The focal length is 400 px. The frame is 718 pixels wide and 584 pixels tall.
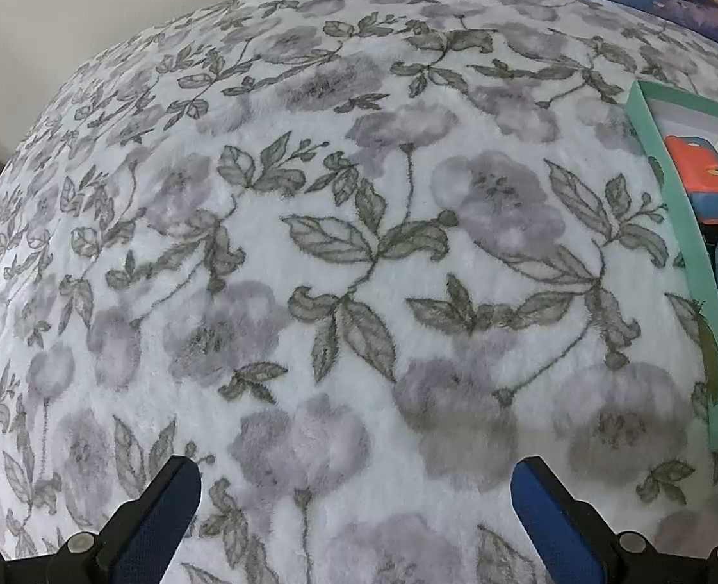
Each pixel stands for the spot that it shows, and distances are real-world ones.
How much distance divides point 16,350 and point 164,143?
0.712ft

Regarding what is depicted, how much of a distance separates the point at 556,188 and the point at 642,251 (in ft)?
0.196

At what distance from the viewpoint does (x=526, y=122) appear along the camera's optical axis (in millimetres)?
222

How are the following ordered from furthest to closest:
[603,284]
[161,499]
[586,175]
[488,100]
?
1. [488,100]
2. [586,175]
3. [603,284]
4. [161,499]

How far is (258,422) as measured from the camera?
0.579ft

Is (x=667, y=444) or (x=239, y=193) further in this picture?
(x=239, y=193)

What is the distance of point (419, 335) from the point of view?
0.179 metres

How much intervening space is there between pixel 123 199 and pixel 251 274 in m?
0.155

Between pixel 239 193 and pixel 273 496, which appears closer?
pixel 273 496

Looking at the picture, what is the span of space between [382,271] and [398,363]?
0.048 metres

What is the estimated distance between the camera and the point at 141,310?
0.220 meters

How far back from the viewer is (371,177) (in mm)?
224

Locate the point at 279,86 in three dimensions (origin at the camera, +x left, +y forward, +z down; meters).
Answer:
(0.058, 0.264, -0.157)

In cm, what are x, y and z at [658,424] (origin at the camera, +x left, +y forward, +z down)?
(-14.2, 13.8, 5.6)

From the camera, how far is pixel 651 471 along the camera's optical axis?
0.130 meters

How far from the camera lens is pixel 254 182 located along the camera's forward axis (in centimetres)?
24.2

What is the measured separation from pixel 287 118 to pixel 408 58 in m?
0.105

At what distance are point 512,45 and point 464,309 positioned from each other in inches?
9.10

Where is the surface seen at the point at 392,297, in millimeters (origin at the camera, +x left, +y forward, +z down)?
(-16, 190, 2)

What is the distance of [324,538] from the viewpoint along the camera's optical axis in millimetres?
148

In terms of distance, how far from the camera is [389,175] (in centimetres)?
22.2

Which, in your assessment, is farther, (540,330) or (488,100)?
(488,100)

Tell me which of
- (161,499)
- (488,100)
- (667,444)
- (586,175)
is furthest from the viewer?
(488,100)
